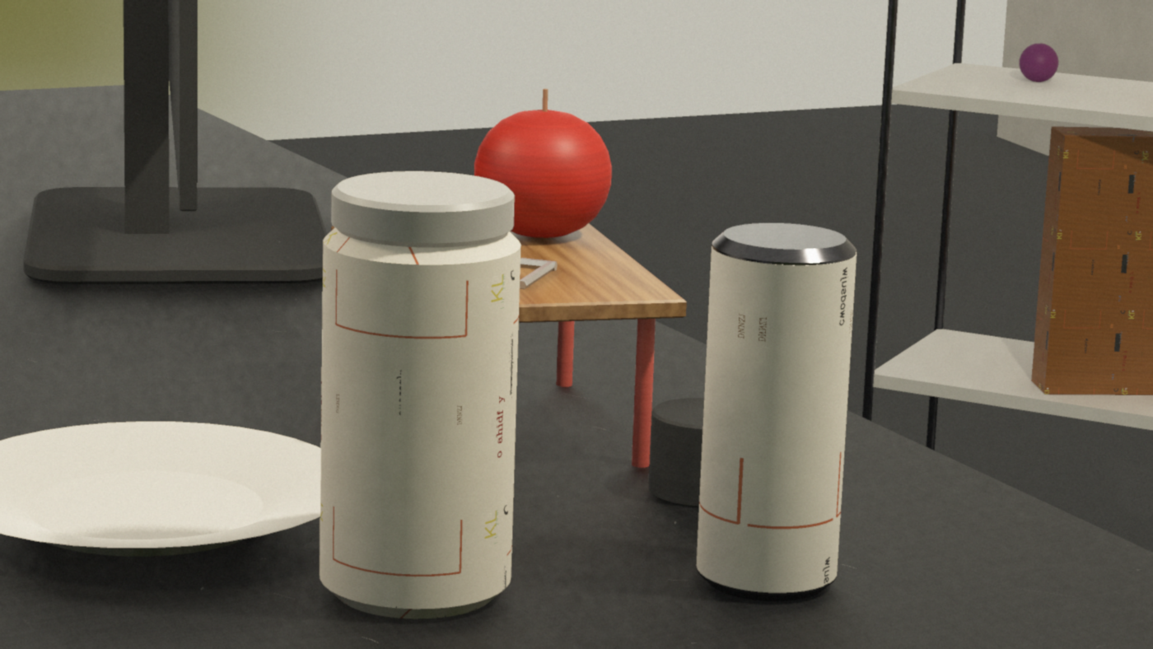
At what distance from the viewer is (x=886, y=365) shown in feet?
9.637

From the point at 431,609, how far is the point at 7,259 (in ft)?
2.004

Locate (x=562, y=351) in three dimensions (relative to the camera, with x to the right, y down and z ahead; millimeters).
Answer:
(-7, 13, 1260)

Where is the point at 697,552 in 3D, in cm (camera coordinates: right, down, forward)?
(4.6, 8.6, 100.5)

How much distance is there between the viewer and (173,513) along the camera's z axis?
1.048 metres

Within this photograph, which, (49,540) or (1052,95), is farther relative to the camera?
(1052,95)

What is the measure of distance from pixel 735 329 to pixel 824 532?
8.5cm

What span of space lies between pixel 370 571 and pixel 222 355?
37.2 cm

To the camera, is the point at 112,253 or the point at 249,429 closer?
the point at 249,429

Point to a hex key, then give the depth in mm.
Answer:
(538, 273), 1139 mm

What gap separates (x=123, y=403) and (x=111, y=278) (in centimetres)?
23.2

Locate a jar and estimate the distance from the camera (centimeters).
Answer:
(418,393), 92.8 centimeters

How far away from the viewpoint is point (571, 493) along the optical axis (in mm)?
1104

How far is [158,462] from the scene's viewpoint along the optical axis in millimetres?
1105

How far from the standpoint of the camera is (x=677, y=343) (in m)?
1.351

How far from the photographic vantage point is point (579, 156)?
119.6 centimetres

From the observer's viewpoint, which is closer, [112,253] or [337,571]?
[337,571]

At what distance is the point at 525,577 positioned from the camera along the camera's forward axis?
3.285 ft

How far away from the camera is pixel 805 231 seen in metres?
0.982
